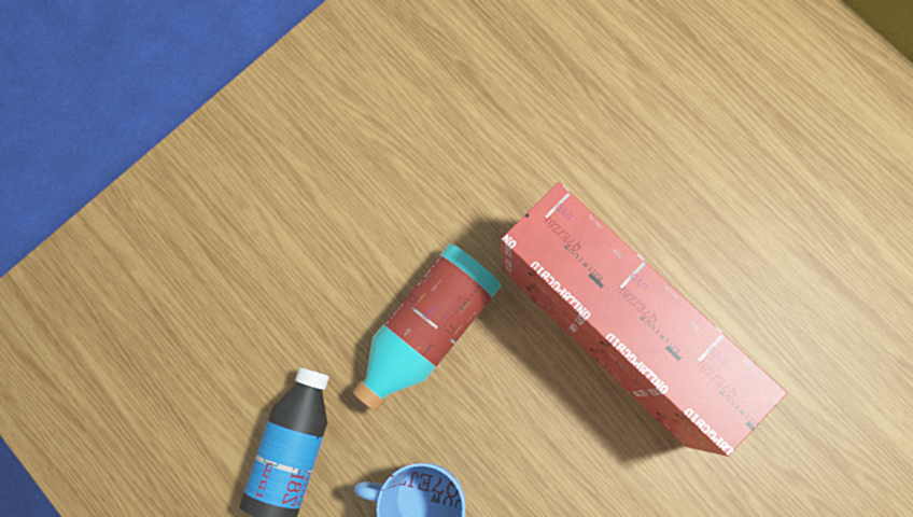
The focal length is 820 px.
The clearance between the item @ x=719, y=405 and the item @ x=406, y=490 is 7 inches.
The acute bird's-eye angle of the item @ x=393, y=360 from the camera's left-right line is 51°.
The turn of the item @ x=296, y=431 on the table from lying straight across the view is 73°.
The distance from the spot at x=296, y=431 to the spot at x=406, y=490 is 5 inches.
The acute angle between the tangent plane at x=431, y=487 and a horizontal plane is 0°.
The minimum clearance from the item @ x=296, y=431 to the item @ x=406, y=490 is 2 inches.
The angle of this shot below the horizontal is 79°.
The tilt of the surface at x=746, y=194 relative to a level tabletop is 0°.
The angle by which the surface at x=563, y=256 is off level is 0°.
